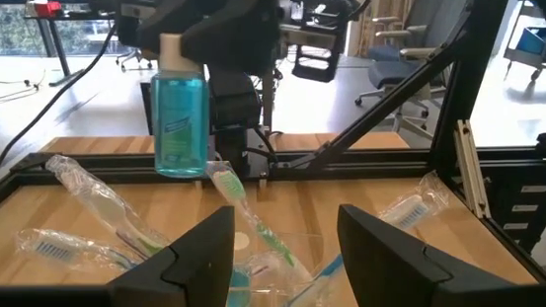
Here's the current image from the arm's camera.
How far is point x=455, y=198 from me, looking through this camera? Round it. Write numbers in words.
Fifty-one centimetres.
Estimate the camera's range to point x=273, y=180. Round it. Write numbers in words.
Fifty-four centimetres.
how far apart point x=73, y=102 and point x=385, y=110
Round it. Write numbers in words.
Three hundred sixty-four centimetres.
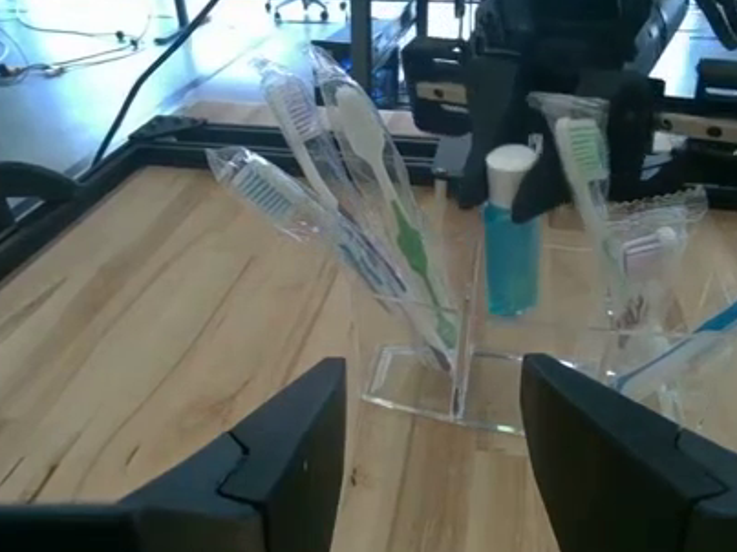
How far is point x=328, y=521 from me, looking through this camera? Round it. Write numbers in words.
Nine centimetres.
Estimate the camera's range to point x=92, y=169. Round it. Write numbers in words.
Fifty-six centimetres.
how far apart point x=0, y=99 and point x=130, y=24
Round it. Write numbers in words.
One hundred seventeen centimetres.
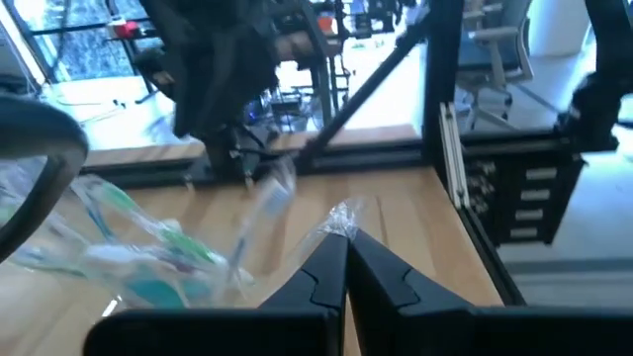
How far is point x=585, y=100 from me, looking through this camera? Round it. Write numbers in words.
Forty-eight centimetres.
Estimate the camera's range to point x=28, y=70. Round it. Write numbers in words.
Four hundred nineteen centimetres.
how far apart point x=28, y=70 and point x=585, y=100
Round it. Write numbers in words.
Five hundred eighty centimetres.
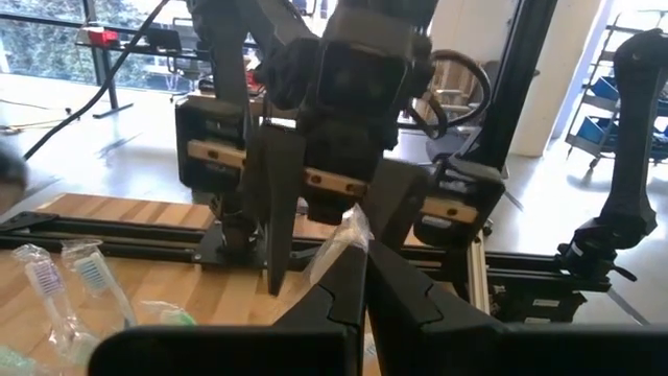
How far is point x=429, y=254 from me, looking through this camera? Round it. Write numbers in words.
Fifty-nine centimetres.
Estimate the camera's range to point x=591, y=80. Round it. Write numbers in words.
Three hundred fifty-five centimetres.
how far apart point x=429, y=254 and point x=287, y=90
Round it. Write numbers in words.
Forty-two centimetres.
